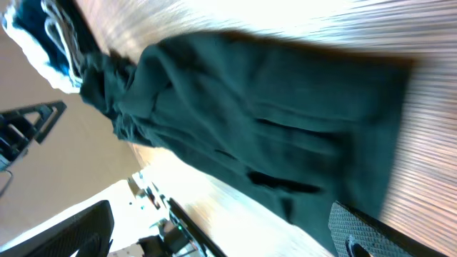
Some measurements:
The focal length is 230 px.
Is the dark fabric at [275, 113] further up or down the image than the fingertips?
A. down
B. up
B.
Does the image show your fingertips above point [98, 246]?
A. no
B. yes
B.
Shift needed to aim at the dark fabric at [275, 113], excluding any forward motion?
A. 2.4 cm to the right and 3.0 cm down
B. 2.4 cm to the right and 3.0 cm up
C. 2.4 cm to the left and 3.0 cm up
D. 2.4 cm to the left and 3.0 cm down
B.
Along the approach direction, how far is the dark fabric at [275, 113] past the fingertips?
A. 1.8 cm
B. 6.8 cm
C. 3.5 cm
C.
